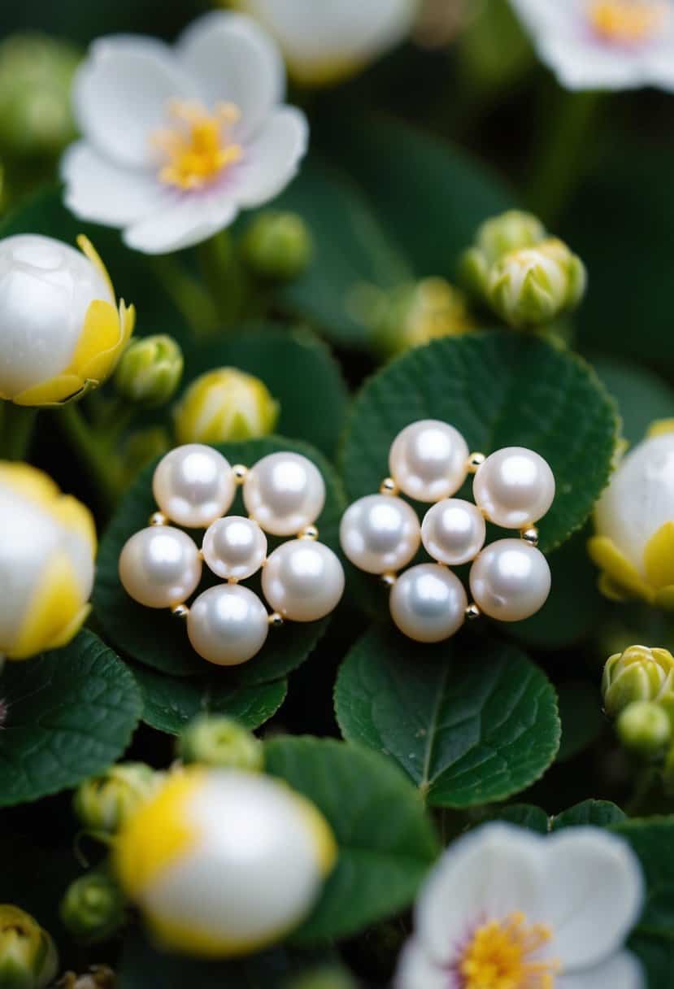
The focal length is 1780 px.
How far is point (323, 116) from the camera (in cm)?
22.1
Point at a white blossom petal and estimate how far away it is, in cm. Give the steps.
Position in the image: (234, 67)
Opposite edges: (201, 18), (268, 115)
Apparent size = sqrt((268 - 201)^2 + (115 - 18)^2) = 118 px
Physical size: about 1.2 cm
Depth = focal length * physical size / apparent size = 1780 * 1.2 / 118 = 18.1 cm
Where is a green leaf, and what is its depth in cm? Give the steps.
Position in the image: (494, 415)
Opposite edges: (360, 394), (617, 433)
Apparent size = sqrt((617 - 360)^2 + (433 - 394)^2) = 260 px
Physical size: about 2.3 cm
Depth = focal length * physical size / apparent size = 1780 * 2.3 / 260 = 15.7 cm
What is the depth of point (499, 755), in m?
0.145
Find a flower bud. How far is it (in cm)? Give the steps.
Position in the image: (224, 861)
Opposite edges: (118, 873), (335, 847)
Apparent size = sqrt((335 - 118)^2 + (873 - 847)^2) = 219 px
Physical size: about 1.5 cm
Depth = focal length * physical size / apparent size = 1780 * 1.5 / 219 = 12.2 cm
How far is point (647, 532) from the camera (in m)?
0.152
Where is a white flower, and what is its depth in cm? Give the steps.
Position in the image: (182, 132)
Opposite edges: (73, 211), (280, 59)
Apparent size = sqrt((280 - 73)^2 + (211 - 59)^2) = 257 px
Physical size: about 2.6 cm
Depth = focal length * physical size / apparent size = 1780 * 2.6 / 257 = 18.0 cm
